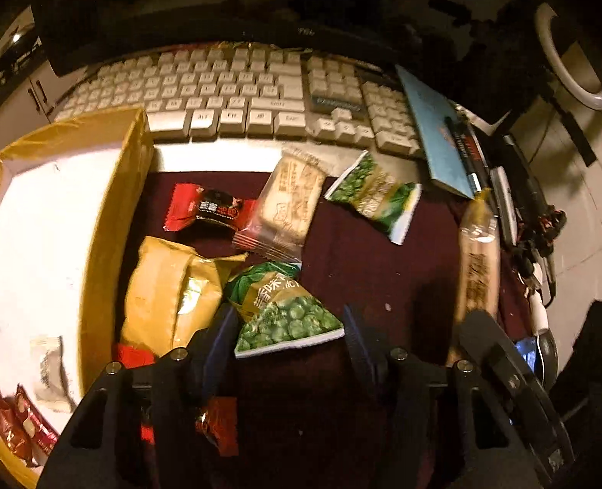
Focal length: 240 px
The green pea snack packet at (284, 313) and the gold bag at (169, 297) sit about 0.05 m from each other.
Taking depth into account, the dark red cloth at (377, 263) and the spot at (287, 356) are 0.09 m apart.
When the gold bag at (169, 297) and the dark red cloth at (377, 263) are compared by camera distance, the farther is the dark red cloth.
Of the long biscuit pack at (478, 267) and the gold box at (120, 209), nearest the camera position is the long biscuit pack.
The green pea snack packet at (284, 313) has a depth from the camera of 0.11 m.
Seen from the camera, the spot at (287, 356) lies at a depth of 0.13 m.
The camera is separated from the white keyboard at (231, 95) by 0.17 m.
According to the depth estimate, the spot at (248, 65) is 0.18 m from the camera.
